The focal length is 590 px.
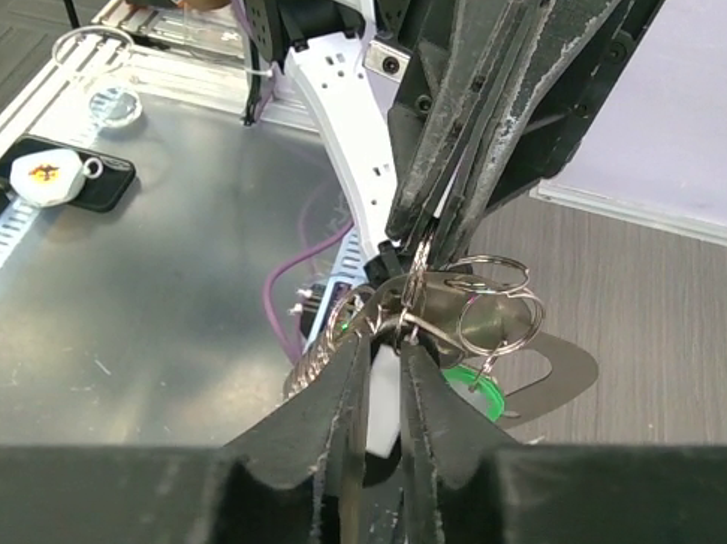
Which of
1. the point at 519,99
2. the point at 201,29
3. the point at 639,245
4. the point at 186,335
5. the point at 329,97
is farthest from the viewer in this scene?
the point at 201,29

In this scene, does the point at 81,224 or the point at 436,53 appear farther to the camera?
the point at 81,224

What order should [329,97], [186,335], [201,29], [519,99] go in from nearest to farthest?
[519,99], [329,97], [186,335], [201,29]

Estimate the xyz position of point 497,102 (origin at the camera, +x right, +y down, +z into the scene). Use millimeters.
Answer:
(32, -40, 138)

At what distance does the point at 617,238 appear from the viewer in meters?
0.705

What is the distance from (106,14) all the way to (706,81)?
0.819m

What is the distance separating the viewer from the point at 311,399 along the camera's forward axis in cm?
10.1

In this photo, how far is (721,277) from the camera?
682 millimetres

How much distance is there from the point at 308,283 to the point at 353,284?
0.049 metres

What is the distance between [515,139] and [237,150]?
64.9 centimetres

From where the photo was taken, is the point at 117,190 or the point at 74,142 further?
the point at 74,142

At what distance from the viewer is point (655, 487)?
0.105 feet

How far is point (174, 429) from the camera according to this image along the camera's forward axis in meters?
0.545

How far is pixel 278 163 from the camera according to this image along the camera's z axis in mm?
738

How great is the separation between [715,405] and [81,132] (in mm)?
799

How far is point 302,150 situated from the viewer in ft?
2.474

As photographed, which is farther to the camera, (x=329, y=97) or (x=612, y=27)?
(x=329, y=97)

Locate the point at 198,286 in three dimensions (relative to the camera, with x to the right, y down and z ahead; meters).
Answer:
(-0.175, 0.015, 0.632)

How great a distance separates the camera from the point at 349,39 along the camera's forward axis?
0.519 meters

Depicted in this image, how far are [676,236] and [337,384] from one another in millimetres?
724

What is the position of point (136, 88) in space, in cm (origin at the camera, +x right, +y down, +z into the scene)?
(-30.1, -24.4, 79.6)

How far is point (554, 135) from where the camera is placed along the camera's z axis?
186 mm

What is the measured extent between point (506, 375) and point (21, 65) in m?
2.027
